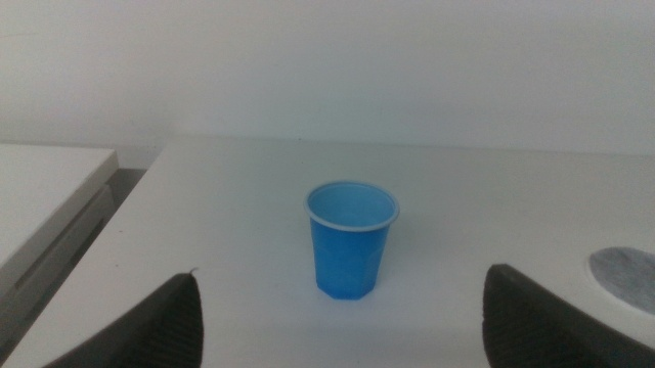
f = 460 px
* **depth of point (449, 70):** 59.1 centimetres
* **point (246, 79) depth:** 59.9 centimetres
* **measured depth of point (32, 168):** 53.8 centimetres
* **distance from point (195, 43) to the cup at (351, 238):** 37.9 centimetres
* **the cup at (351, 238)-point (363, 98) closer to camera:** the cup at (351, 238)
